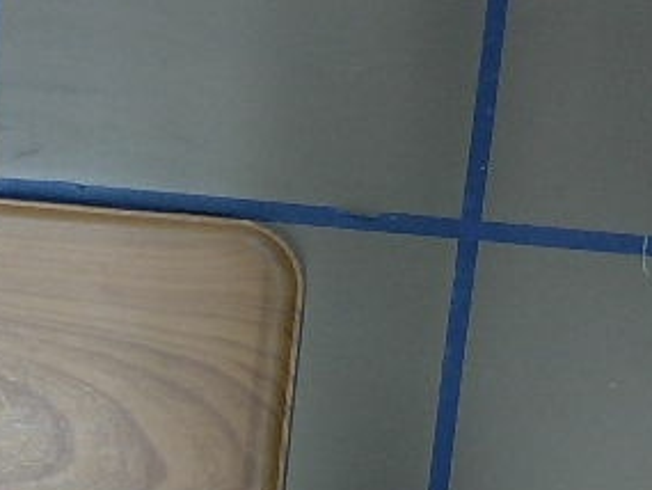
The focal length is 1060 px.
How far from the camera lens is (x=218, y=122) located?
1.691 feet

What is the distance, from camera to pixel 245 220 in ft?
1.692

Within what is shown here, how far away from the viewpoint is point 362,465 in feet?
1.773

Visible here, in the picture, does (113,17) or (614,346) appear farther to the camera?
(614,346)

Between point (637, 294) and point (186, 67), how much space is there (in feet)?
0.824

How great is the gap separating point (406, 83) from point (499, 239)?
9.0 centimetres

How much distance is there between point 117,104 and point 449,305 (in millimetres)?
192

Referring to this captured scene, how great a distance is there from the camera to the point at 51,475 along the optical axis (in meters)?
0.515

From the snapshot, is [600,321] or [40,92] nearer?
[40,92]

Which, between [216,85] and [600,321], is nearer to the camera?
[216,85]

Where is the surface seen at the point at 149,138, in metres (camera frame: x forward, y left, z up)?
(0.511, 0.086, 0.052)

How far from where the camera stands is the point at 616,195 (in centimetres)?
54.9

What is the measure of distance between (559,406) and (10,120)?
309mm

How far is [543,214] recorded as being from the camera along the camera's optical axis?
1.785 ft

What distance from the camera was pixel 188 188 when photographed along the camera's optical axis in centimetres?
51.6

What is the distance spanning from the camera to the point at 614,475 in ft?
1.841

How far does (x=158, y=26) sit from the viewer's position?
50.7 centimetres

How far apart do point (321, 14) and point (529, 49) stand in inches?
4.06

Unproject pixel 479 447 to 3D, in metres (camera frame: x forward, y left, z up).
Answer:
(0.549, -0.076, -0.102)

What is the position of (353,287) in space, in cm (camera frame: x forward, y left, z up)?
(53.2, -1.3, -2.1)

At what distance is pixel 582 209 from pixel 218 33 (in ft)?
0.655
